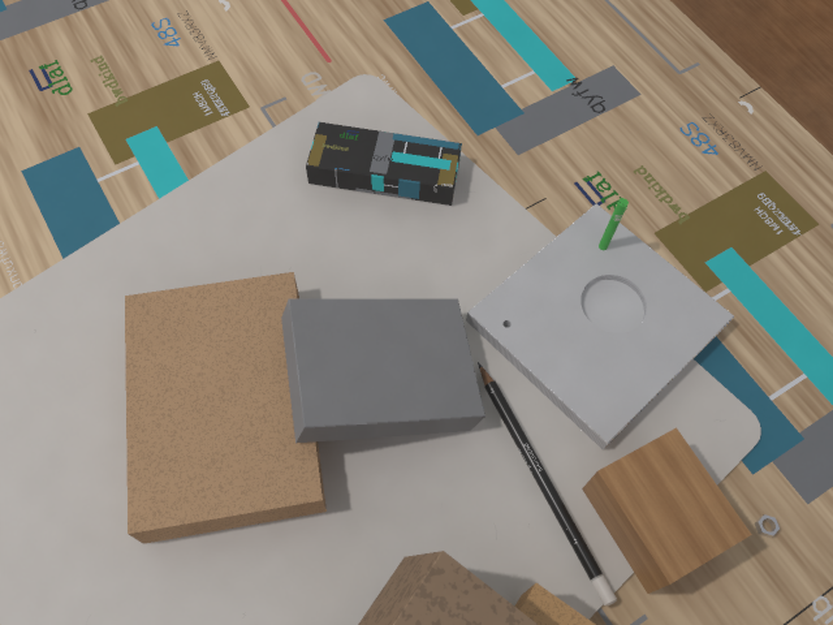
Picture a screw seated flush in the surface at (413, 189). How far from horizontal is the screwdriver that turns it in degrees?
Around 1°
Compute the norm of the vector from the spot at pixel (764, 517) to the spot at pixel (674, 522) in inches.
Around 2.7 inches
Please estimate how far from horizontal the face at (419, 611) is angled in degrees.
Around 13°
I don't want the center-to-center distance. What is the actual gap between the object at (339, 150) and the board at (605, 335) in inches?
Around 2.5 inches
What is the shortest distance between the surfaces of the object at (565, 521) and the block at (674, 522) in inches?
Around 0.5 inches
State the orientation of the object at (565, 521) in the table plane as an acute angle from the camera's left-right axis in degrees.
Around 64°
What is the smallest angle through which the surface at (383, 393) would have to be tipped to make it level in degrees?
Around 17°
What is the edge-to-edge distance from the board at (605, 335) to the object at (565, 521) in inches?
Around 0.6 inches
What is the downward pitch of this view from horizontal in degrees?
Around 63°
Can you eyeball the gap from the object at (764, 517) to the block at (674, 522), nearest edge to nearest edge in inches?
Around 0.9 inches
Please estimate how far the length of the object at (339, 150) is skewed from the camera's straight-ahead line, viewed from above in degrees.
Around 83°
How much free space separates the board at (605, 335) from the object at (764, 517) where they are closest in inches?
Around 3.1 inches
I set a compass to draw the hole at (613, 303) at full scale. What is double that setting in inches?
Around 1.5 inches
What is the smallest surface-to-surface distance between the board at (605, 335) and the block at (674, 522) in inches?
Around 0.5 inches
